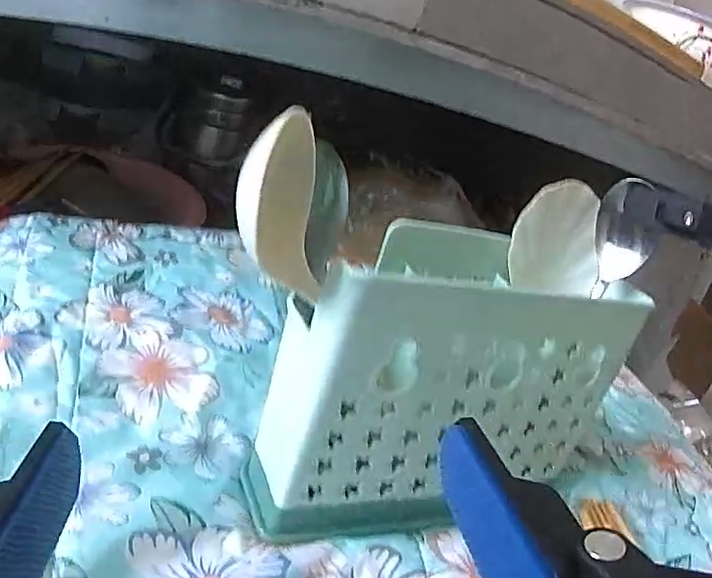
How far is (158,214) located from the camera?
621mm

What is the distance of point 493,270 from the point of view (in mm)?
311

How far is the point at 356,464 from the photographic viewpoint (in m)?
0.26

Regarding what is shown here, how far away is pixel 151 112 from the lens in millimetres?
795

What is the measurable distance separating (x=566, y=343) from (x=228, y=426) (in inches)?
7.02

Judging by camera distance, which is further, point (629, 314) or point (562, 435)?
point (562, 435)

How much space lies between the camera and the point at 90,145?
705mm

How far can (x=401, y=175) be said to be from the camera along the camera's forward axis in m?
0.65

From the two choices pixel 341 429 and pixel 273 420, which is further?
pixel 273 420

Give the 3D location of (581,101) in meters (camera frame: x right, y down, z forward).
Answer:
(0.185, -0.147, 0.435)

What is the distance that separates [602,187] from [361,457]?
0.57 m

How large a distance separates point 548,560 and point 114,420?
0.25 metres

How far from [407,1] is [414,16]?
0.038ft

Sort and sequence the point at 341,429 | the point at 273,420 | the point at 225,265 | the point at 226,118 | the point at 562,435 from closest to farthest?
the point at 341,429 < the point at 273,420 < the point at 562,435 < the point at 225,265 < the point at 226,118

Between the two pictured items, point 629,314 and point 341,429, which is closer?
point 341,429

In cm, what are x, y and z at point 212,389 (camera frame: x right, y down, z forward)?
(-7.9, 5.7, 32.0)

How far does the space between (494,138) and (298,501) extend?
0.79 meters

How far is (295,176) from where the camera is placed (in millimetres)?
207

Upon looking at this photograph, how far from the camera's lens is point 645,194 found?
264mm

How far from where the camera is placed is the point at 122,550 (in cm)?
21.4

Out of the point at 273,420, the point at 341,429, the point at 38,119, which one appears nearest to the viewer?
the point at 341,429

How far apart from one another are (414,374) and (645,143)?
0.41 meters

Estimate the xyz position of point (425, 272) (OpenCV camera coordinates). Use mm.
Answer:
(35, -8, 295)
